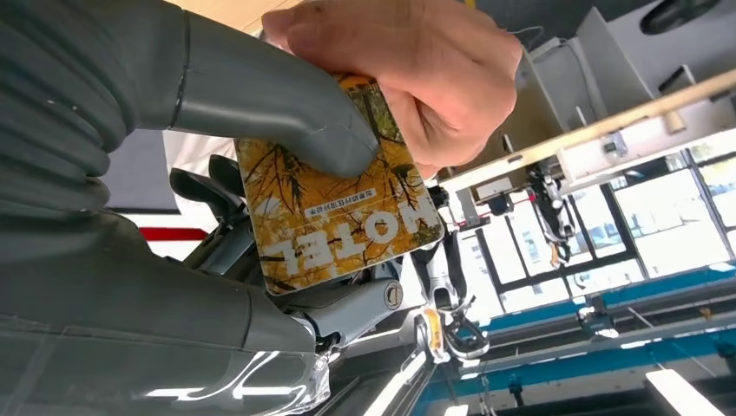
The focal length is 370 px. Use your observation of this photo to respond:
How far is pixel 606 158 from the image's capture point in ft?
8.291

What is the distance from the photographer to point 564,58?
2.614m

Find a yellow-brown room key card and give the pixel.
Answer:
[338,209]

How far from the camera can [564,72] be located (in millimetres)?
2598

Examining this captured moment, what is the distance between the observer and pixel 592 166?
2.551 m

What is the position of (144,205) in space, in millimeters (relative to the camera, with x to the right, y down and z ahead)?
(-1809, -56, 3033)

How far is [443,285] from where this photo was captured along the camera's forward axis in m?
1.725

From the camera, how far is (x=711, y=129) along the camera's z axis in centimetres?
230.8

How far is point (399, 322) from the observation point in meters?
6.925

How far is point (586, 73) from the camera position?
2.558m
